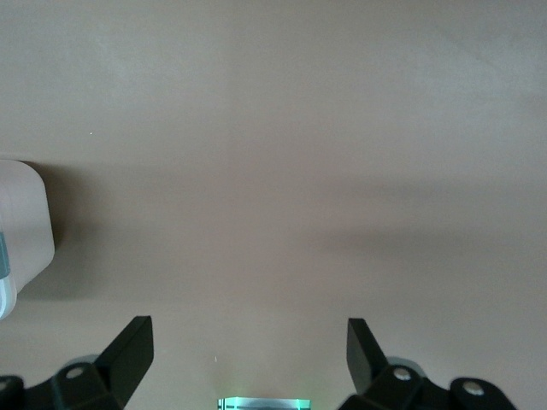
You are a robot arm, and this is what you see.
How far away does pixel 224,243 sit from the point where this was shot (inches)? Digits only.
23.1
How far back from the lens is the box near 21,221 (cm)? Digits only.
47.5
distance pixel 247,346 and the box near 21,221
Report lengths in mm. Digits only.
437
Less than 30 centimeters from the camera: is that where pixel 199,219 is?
No
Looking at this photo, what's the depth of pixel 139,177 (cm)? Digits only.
55.3
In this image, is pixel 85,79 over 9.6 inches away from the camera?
Yes
